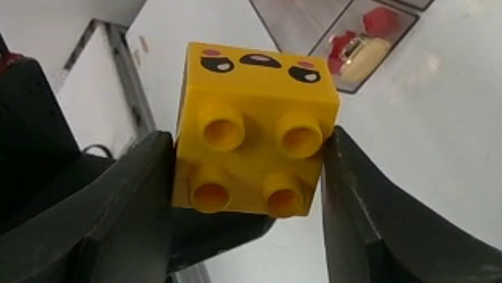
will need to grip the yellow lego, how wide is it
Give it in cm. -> The yellow lego: about 3.0 cm.
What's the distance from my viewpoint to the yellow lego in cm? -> Looks like 12.8 cm.
